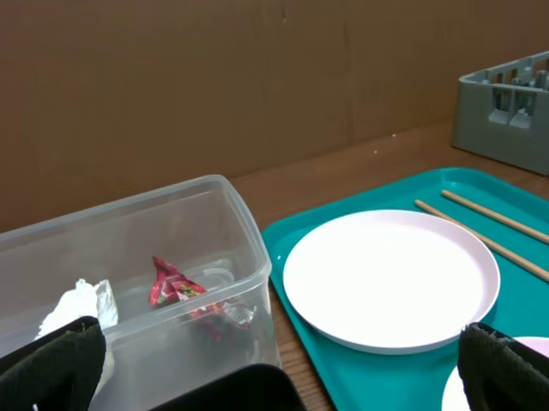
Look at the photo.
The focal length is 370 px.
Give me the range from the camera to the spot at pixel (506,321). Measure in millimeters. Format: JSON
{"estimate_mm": 282}

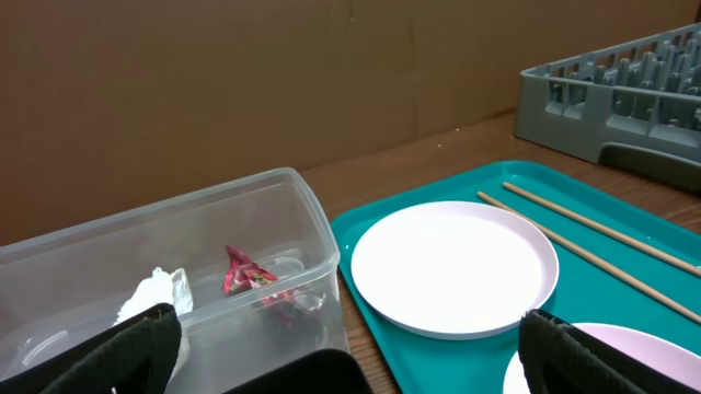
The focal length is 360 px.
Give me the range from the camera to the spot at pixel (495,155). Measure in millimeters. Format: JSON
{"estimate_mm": 556}

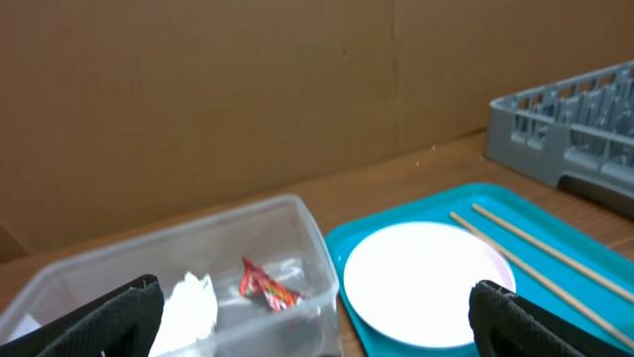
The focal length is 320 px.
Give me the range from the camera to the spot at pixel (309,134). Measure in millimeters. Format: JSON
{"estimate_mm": 632}

